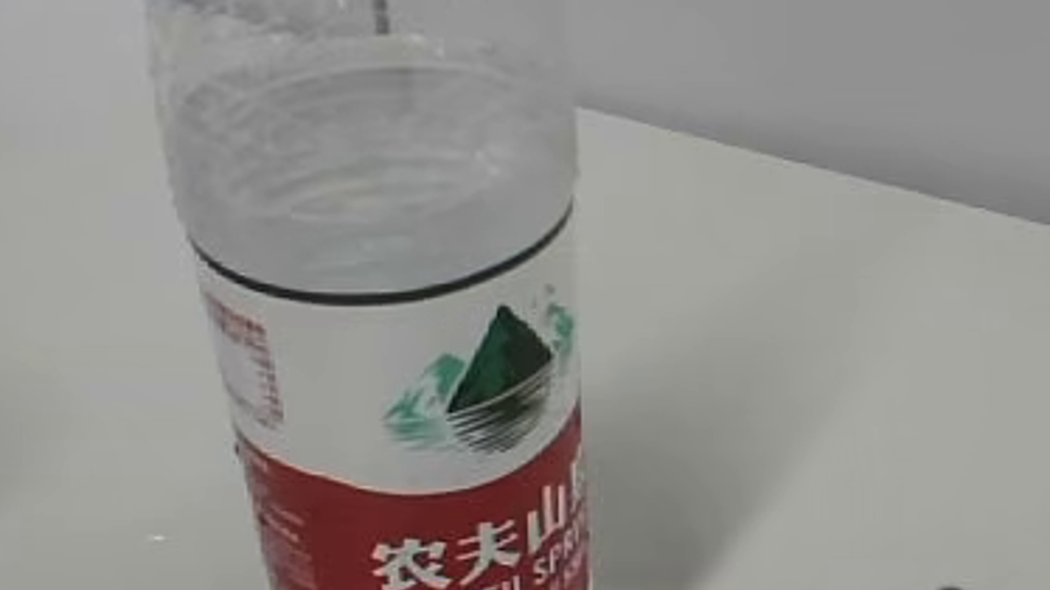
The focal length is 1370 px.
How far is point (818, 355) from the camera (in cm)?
39.5
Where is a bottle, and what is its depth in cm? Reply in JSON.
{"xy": [355, 29], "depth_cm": 18.8}
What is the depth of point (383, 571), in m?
0.24
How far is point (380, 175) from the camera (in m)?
0.20
